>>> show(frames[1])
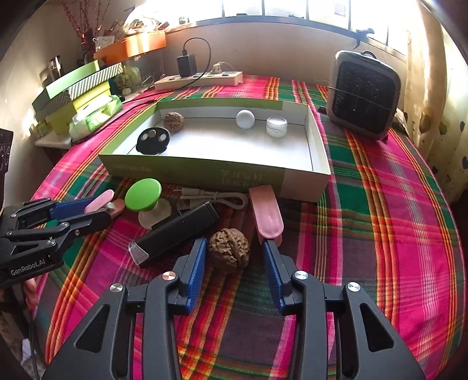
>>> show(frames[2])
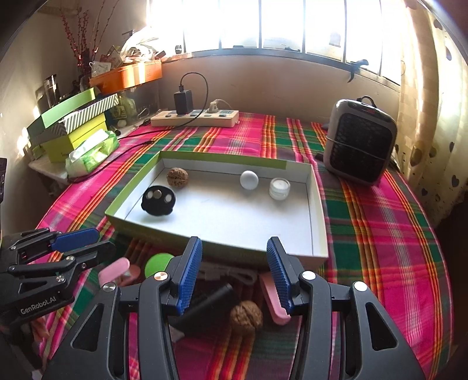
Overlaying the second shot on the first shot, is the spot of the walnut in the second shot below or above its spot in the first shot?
above
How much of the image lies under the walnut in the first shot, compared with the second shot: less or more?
less
